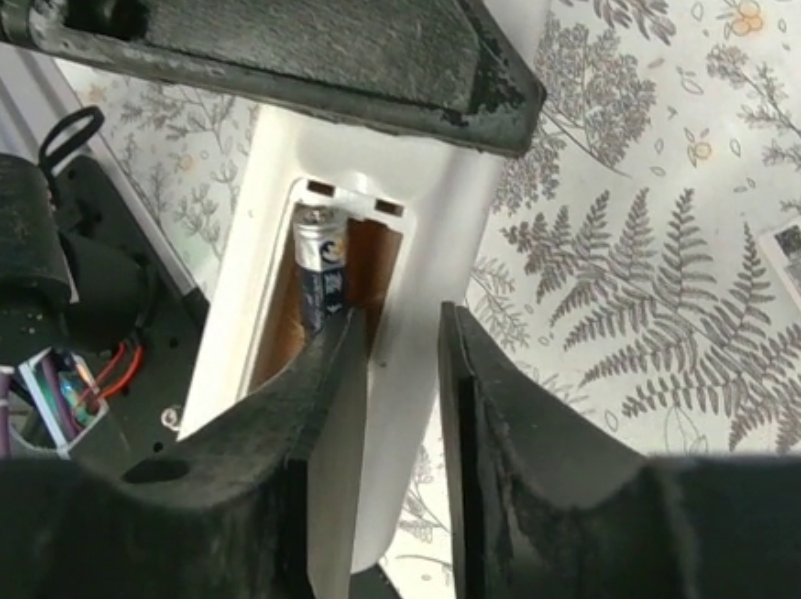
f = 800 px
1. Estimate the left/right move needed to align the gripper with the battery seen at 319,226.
left 1.5 cm
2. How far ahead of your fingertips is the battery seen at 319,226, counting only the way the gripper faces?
1.3 cm
